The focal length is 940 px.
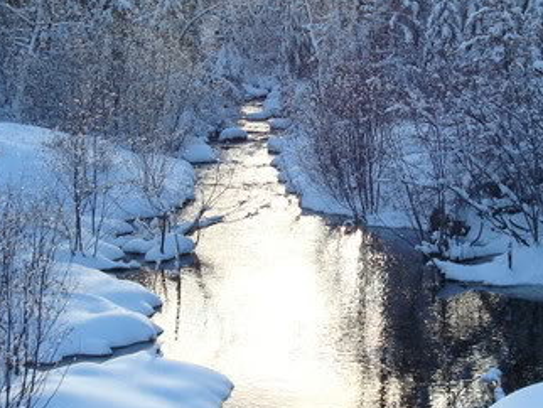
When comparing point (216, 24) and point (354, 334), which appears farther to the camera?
point (216, 24)

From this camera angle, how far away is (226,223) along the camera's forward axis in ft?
87.4

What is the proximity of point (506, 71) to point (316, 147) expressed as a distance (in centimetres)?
710

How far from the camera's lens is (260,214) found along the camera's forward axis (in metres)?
27.6

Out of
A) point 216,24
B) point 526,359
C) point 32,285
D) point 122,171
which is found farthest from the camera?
point 216,24

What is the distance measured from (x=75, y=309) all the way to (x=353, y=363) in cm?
516

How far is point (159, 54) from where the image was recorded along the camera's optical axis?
30.5 metres

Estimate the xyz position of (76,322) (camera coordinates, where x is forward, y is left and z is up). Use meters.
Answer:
(16.46, 3.28, -2.00)

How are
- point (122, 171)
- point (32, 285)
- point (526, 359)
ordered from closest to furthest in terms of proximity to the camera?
point (32, 285) < point (526, 359) < point (122, 171)

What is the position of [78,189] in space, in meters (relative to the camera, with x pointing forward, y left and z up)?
(22.79, 4.55, 0.36)

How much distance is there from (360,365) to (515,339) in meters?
3.15

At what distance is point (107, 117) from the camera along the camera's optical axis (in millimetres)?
28471

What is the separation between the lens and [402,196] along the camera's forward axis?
26.2 m

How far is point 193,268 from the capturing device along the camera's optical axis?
22.2 m

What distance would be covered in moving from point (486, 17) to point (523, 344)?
10090 millimetres

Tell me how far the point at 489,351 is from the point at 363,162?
37.2 feet

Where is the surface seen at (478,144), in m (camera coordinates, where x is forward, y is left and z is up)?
(23.00, -5.16, 1.49)

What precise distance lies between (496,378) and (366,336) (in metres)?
3.14

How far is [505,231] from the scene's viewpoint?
2216cm

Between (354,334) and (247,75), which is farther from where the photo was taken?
(247,75)

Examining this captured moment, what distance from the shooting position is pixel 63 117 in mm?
30854

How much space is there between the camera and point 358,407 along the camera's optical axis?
13.8 meters

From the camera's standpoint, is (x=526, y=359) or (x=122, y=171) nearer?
(x=526, y=359)
